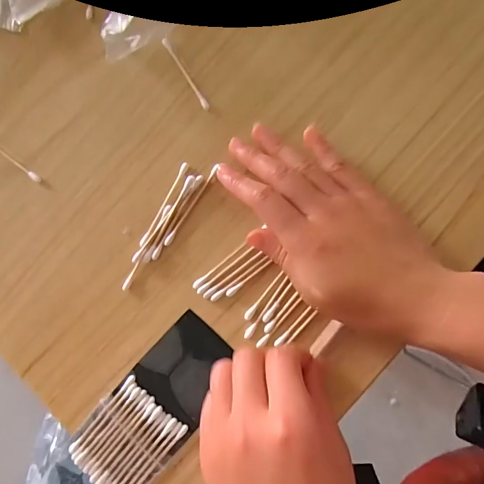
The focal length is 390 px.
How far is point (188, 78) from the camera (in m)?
0.299
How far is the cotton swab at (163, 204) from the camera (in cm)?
29.5
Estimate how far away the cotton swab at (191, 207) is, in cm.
28.9
